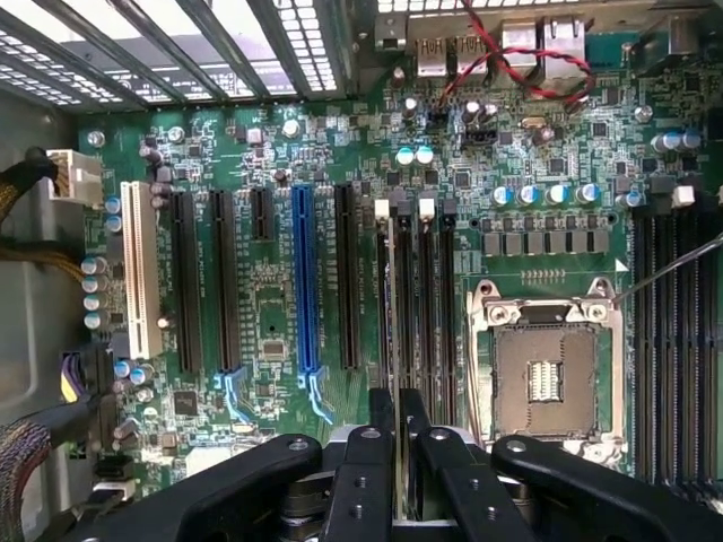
Checking: how far is the surface at [611, 314] from the CPU socket at pixel [542, 378]?
[a] 3 in [b] 2 in
[b]

Between the surface at [555, 321] and the surface at [19, 519], what's the distance?
[a] 22 in [b] 9 in [c] 34 in [d] 14 in
[b]

What's the camera's distance to the CPU socket at pixel [542, 378]?
[a] 1 in [b] 9 in [c] 4 in [d] 2 in
[b]

How far is the surface at [569, 138] from where the picture was taken?
[a] 8 in [b] 15 in
[a]

